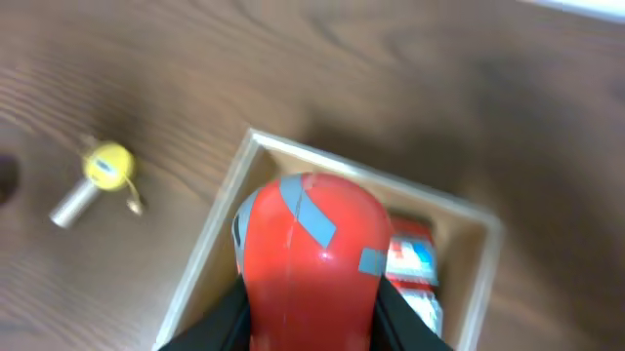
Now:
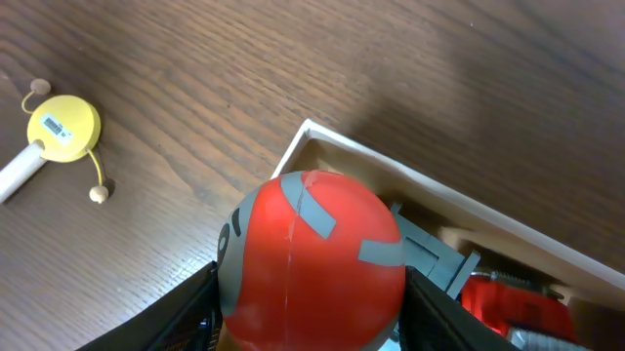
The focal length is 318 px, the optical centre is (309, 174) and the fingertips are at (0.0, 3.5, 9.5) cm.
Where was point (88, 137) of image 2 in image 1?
[125, 169]
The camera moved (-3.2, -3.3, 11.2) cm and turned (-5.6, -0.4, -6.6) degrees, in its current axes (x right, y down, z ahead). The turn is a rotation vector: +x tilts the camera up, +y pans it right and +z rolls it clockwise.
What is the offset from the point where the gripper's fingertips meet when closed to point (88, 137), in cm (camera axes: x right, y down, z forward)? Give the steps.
In image 1: (125, 169)
Lens distortion: small
Corrected for the turn = (125, 169) rotated by (5.6, 0.4, 6.6) degrees = (130, 117)
Parallax in x = 130 - 88 = 42 px
Pixels from centre = 130 - 309 = -179 px
Depth = (focal length * move right - pixels from centre * move ahead) / parallax = (318 * (-3.2) - (-179) * 11.2) / 42 = (-1017.6 - (-2004.8)) / 42 = 987.2 / 42 = 23.5 cm
Right of the camera ≈ -16.5 cm
Down from the camera ≈ -2.7 cm
Offset = (right, down, depth) - fingertips = (-16.5, -2.7, 23.5) - (0.0, 3.5, 9.5) = (-16.5, -6.2, 14.0) cm
Between the fingers? no
